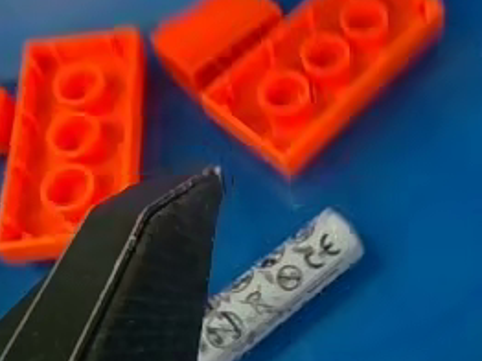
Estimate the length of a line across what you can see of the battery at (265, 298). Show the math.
Actual span ≈ 1.4 cm
Edge pixels: (245, 273), (284, 321)
Apparent span = √((284 − 245)² + (321 − 273)²) = 62 px
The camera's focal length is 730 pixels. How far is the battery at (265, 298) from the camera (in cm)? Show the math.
Distance = focal length × actual span / apparent span = 730 × 1.4 / 62 = 16.5 cm
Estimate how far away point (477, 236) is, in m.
0.171
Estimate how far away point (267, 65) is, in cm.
18.7
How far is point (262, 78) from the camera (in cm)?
18.5
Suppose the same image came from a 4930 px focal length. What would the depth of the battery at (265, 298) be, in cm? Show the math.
Distance = focal length × actual span / apparent span = 4930 × 1.4 / 62 = 111.3 cm
